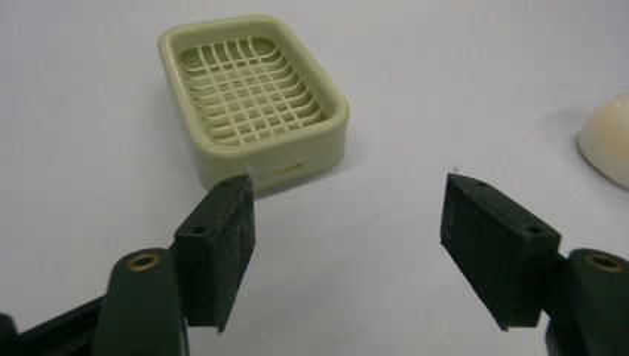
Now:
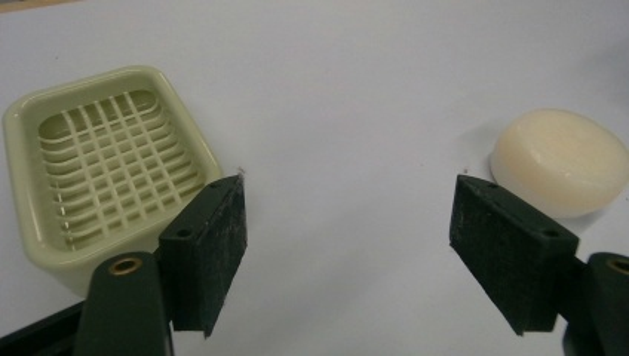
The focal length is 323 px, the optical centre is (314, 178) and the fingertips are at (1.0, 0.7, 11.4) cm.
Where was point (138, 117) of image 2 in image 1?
[259, 60]
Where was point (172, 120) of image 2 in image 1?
[293, 64]
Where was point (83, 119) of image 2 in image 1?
[213, 55]
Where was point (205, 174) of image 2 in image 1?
[331, 109]
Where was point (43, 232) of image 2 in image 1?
[203, 129]
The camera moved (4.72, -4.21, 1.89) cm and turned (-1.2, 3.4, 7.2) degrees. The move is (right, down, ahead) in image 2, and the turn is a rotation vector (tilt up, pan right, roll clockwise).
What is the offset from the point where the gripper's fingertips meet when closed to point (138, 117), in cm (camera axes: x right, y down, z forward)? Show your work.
Match in image 1: (259, 60)
Lens distortion: small
Without the rotation = (259, 60) rotated by (1.2, -3.4, -7.2) degrees = (223, 60)
Parallax in x = 223 - 138 = 85 px
Pixels from centre = 223 - 314 = -91 px
Depth = (focal length * move right - pixels from centre * move ahead) / parallax = (323 * 4.72 - (-91) * 1.89) / 85 = (1524.56 - (-171.99)) / 85 = 1696.55 / 85 = 20.0 cm
Right of the camera = (x - centre x) * depth / focal length = (138 - 314) * 20.0 / 323 = -10.9 cm
Down from the camera = (y - centre y) * depth / focal length = (117 - 178) * 20.0 / 323 = -3.8 cm
From the fingertips = (right, down, depth) - fingertips = (-10.9, -3.8, 20.0) - (1.0, 0.7, 11.4) = (-11.9, -4.5, 8.6) cm
Between the fingers? no
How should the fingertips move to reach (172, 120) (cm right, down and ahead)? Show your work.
Match in image 1: (293, 64)
Lens distortion: small
Without the rotation = (293, 64) rotated by (1.2, -3.4, -7.2) degrees = (259, 60)
Parallax in x = 259 - 172 = 87 px
Pixels from centre = 259 - 314 = -55 px
Depth = (focal length * move right - pixels from centre * move ahead) / parallax = (323 * 4.72 - (-55) * 1.89) / 87 = (1524.56 - (-103.95)) / 87 = 1628.51 / 87 = 18.7 cm
Right of the camera = (x - centre x) * depth / focal length = (172 - 314) * 18.7 / 323 = -8.2 cm
Down from the camera = (y - centre y) * depth / focal length = (120 - 178) * 18.7 / 323 = -3.4 cm
From the fingertips = (right, down, depth) - fingertips = (-8.2, -3.4, 18.7) - (1.0, 0.7, 11.4) = (-9.2, -4.1, 7.3) cm
Between the fingers? no
